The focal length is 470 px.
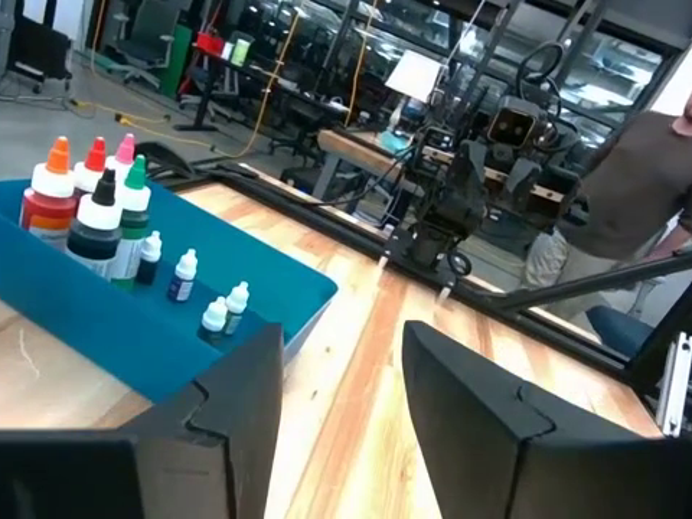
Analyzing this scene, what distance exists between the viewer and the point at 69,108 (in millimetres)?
3683

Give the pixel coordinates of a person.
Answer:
[668, 159]

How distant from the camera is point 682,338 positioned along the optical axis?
0.689m

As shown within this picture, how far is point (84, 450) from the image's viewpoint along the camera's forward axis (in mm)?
33

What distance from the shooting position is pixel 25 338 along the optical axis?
296 millimetres

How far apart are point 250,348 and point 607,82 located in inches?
196.56

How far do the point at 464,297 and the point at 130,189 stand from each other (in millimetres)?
551

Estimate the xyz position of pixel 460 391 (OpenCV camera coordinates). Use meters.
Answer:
(0.018, 0.021, 0.075)

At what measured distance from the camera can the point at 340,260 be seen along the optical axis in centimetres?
69.4

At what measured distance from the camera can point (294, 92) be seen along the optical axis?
407.8cm

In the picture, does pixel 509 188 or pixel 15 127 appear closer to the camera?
pixel 509 188

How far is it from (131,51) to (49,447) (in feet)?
19.315

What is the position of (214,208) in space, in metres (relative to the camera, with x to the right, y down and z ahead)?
(-0.193, -0.075, 0.668)

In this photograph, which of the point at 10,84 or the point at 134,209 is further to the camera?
the point at 10,84

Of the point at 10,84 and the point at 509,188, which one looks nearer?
the point at 509,188

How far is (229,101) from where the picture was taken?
15.151 ft

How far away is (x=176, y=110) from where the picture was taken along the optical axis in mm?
4975

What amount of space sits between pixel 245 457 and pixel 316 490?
25.9 cm
